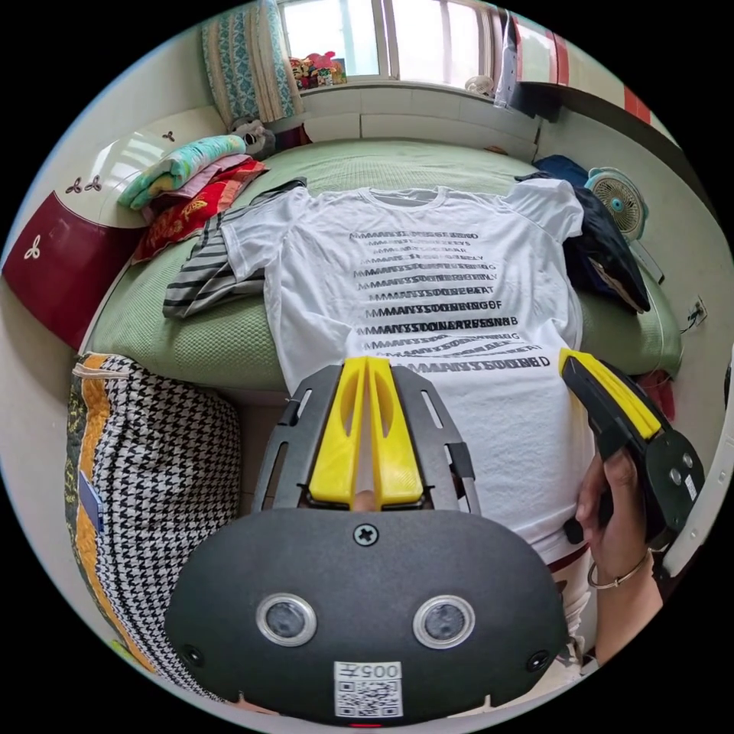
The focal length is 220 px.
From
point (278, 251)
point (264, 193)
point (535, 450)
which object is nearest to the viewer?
point (535, 450)

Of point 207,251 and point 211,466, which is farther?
point 211,466

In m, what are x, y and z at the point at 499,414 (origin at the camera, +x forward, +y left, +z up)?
(0.190, -0.132, -0.042)

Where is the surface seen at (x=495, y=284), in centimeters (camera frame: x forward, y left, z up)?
(28.8, -19.9, 13.7)

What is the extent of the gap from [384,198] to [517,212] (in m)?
0.31

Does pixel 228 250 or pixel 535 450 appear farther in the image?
pixel 228 250

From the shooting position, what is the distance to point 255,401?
2.104 feet

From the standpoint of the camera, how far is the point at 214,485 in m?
0.47

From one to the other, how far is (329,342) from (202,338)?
0.778 ft

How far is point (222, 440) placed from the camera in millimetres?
521

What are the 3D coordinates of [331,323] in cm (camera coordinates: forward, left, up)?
(28.9, 5.1, 6.7)

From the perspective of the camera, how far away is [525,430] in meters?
0.18

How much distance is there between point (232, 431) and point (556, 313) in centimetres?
85.6

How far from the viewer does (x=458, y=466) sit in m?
0.07

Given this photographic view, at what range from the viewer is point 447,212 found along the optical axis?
38.7cm

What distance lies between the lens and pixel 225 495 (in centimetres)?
50.8

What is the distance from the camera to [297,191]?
370mm

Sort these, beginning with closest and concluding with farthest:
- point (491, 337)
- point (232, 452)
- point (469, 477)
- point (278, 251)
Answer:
1. point (469, 477)
2. point (491, 337)
3. point (278, 251)
4. point (232, 452)

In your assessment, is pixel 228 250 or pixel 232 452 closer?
pixel 228 250

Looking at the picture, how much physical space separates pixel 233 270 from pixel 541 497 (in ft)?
1.79

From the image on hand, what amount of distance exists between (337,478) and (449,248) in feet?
1.32

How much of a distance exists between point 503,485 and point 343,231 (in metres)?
0.47

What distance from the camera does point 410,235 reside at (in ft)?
1.17
